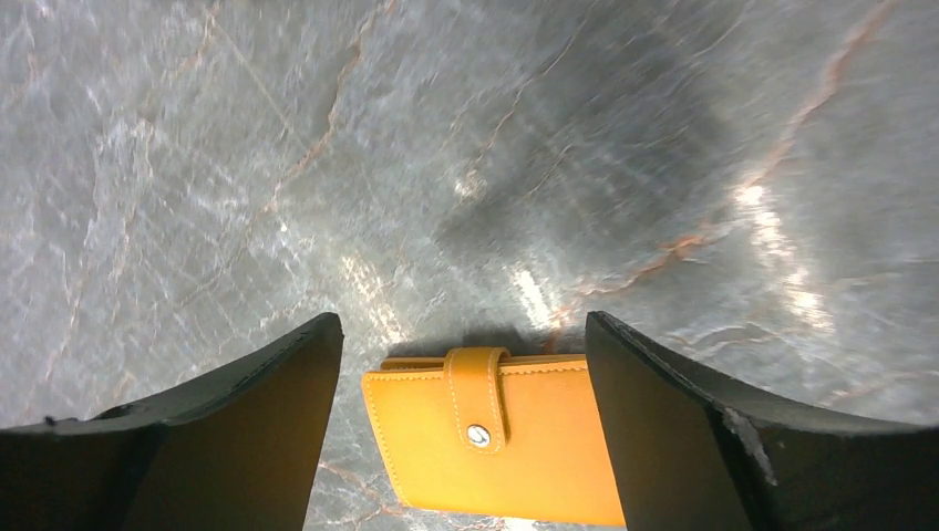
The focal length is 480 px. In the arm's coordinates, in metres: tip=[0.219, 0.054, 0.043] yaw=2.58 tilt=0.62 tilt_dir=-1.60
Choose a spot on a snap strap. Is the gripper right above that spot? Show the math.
Snap strap: at (471, 364)
Going straight down, the gripper lands at: (497, 281)
Gap right in the picture: about -0.004 m
Gap up in the picture: about -0.029 m
Picture right, in the arm's axes = (cos(yaw), sin(yaw)) = (cos(2.58), sin(2.58)) = (-0.846, 0.533)
Picture up, in the arm's axes = (-sin(yaw), cos(yaw)) = (-0.533, -0.846)
Move = gap right * picture right + gap up * picture up = -0.004 * (-0.846, 0.533) + (-0.029) * (-0.533, -0.846) = (0.019, 0.022) m
New position = tip + move = (0.219, 0.054) + (0.019, 0.022) = (0.238, 0.076) m
Distance to move = sqrt(0.019^2 + 0.022^2) = 0.029 m
Lined up (within 0.02 m)? 0.029 >= 0.02, so no
